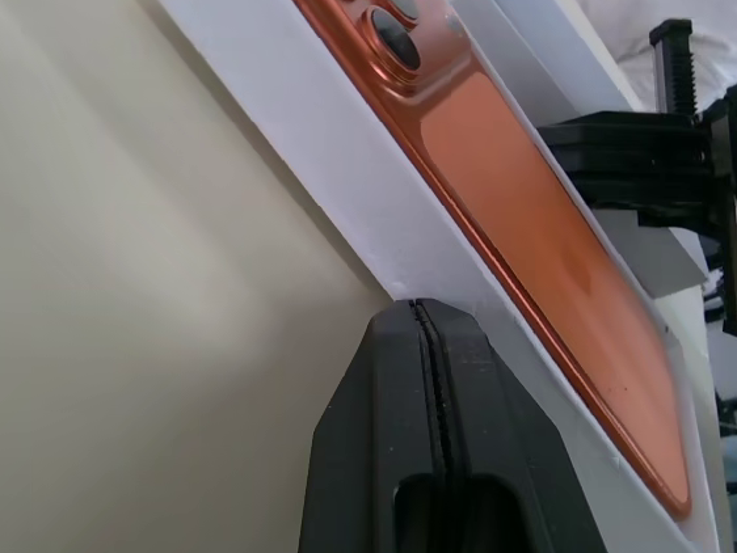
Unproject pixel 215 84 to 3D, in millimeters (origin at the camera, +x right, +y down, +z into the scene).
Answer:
(-31, -40, 105)

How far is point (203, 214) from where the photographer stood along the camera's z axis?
0.092 m

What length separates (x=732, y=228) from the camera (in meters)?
0.164

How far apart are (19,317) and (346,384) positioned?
44 millimetres

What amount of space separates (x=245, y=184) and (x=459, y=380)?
0.059m

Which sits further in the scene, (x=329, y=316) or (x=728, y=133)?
(x=728, y=133)

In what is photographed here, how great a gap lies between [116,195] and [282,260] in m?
0.031

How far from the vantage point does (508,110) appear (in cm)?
14.9

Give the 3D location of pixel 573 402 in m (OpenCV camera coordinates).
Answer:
(0.037, 0.023, 0.093)

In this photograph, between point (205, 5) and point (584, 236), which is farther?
point (584, 236)

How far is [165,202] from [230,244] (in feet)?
0.043

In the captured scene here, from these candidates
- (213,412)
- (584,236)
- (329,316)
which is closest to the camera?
(213,412)

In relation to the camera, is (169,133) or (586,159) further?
(586,159)

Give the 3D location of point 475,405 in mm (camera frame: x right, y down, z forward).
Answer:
(13, 16, 63)

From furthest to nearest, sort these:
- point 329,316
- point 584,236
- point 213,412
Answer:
1. point 584,236
2. point 329,316
3. point 213,412

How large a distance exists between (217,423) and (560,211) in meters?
0.108

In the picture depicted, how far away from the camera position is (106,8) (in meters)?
0.097

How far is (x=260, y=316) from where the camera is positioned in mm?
91

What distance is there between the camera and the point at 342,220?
0.098m

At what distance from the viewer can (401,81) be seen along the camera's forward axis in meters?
0.098

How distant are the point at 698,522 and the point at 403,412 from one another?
86 mm

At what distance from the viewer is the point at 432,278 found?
9.5 centimetres

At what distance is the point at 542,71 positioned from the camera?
0.213 m
